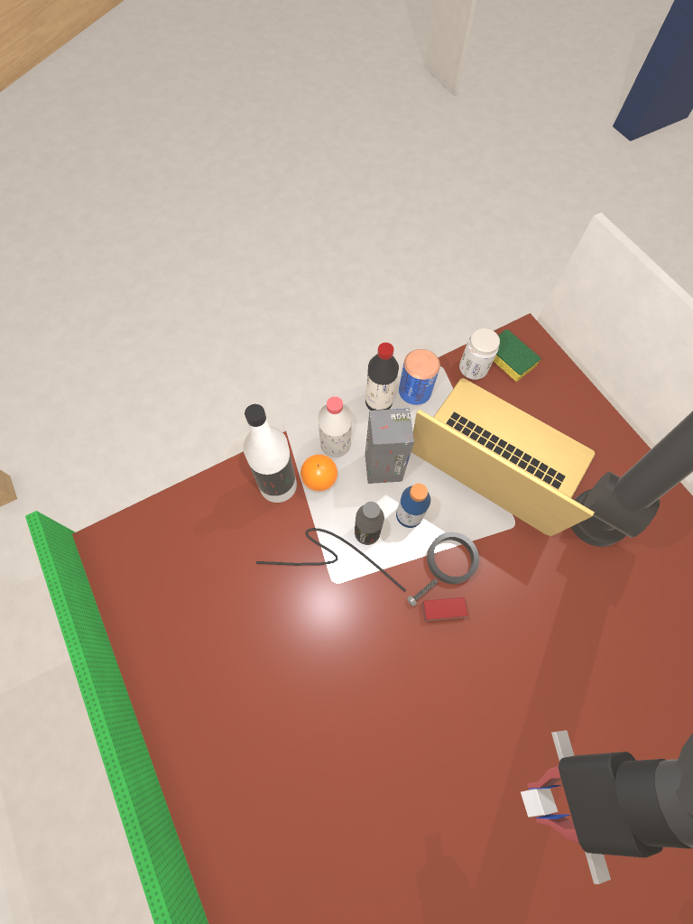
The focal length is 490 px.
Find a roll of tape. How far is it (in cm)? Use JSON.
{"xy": [463, 541], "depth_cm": 95.4}
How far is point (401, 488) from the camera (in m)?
1.014
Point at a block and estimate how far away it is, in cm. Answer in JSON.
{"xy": [539, 802], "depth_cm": 54.2}
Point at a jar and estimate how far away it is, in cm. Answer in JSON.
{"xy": [479, 354], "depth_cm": 103.9}
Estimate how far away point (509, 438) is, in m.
1.049
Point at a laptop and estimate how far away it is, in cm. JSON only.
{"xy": [512, 444], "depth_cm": 104.3}
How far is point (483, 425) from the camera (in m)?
1.061
